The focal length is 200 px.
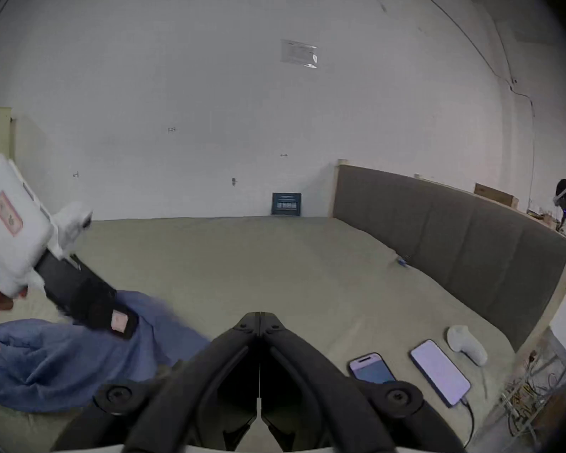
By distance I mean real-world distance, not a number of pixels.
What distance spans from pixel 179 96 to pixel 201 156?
0.352m

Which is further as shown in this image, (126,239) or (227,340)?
(126,239)

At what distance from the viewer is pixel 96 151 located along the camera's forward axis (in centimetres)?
73.0

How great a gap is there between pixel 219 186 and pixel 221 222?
0.222 metres

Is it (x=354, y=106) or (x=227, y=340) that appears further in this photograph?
(x=354, y=106)

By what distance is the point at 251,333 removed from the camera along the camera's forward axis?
8.2 centimetres

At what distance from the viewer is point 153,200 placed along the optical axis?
0.933 metres

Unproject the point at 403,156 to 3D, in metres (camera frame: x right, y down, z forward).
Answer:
(0.946, -0.531, 1.337)

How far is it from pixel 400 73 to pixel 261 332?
6.032 feet

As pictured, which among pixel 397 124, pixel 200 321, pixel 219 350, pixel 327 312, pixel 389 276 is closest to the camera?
pixel 219 350

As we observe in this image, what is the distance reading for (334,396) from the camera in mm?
45

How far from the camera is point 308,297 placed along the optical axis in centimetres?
47.1

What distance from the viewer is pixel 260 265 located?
1.940 feet

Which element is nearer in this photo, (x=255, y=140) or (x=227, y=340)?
(x=227, y=340)

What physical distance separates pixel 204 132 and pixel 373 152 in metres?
1.072

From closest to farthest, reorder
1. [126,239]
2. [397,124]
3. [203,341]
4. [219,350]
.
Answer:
[219,350] < [203,341] < [126,239] < [397,124]

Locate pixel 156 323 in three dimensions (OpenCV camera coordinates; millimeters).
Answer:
(-208, 165, 268)

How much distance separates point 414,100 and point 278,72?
113.9cm

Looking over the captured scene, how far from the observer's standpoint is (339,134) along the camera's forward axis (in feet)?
3.715

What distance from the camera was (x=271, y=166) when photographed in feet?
3.544

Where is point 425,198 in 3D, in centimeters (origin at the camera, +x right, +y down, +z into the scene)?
(48.1, -9.0, 57.3)

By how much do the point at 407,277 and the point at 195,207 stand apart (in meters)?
1.019

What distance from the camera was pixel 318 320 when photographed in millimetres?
402
